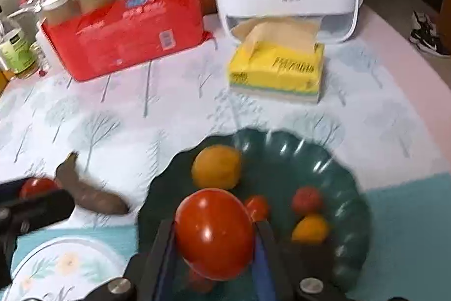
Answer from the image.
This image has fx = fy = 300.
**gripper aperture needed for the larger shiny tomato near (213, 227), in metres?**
0.029

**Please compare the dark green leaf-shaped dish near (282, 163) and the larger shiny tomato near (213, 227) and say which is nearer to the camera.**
larger shiny tomato

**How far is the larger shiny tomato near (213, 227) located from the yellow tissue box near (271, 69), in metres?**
0.328

